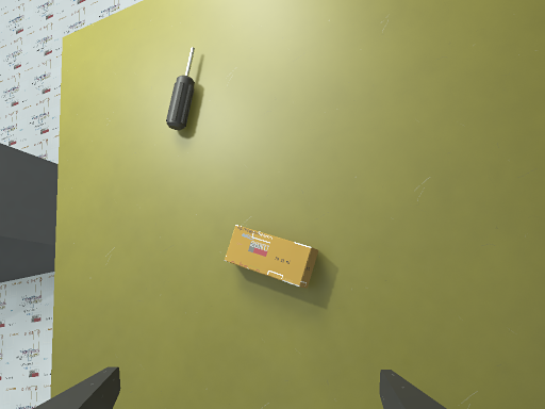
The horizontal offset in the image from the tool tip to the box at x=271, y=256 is 0.5 cm to the right.
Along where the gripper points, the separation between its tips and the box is 24.5 cm.
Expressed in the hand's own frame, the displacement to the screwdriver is 9.7 cm to the left, 11.9 cm up and 36.1 cm forward.
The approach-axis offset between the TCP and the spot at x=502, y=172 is 21.7 cm.
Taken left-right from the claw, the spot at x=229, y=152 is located 4.2 cm to the left.
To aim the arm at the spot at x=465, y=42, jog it 18.1 cm to the right and 16.5 cm up.
